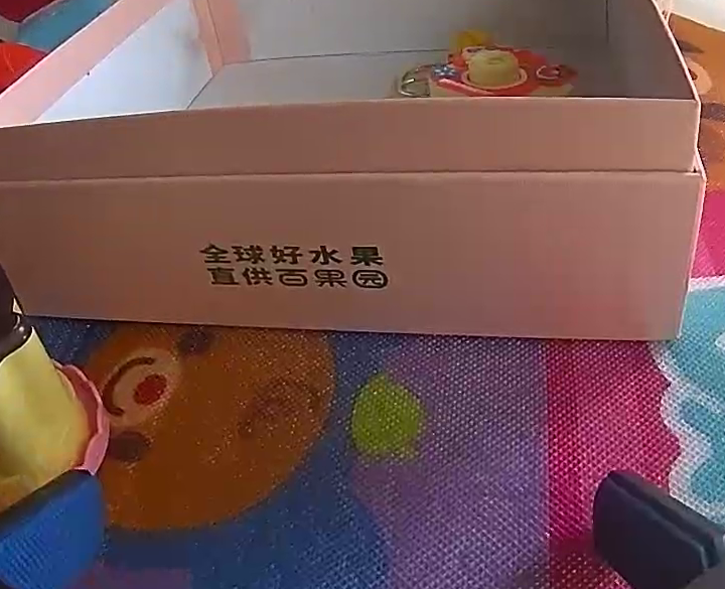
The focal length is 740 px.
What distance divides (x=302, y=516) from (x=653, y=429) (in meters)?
0.084

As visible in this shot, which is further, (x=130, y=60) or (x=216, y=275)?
(x=130, y=60)

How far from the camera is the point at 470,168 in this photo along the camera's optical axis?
0.166 metres

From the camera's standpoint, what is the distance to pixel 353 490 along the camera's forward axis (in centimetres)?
16.7

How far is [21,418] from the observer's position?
0.158 m

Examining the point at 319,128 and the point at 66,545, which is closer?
the point at 66,545

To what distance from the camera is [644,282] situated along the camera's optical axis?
0.175 meters

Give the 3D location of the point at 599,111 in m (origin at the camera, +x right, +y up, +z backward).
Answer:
(0.051, 0.039, -0.152)

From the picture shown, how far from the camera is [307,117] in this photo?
166 mm

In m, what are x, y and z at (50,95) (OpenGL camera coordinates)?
(-0.104, 0.067, -0.230)

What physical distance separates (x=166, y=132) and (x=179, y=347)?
0.066 metres

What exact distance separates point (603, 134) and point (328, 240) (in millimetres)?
71

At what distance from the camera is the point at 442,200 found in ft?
0.560

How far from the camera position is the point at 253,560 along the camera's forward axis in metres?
0.156

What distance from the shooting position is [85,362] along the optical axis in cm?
21.3

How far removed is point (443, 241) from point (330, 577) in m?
0.082

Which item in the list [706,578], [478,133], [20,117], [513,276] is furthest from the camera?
[20,117]

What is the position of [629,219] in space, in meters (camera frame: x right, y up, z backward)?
(0.061, 0.017, -0.165)

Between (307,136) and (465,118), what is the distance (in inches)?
1.43

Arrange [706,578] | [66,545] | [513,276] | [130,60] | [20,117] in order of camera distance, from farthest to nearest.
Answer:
[130,60] → [20,117] → [513,276] → [66,545] → [706,578]

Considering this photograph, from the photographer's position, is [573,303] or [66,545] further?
[573,303]

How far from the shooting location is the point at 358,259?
0.611 feet

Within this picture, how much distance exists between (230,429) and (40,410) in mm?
48
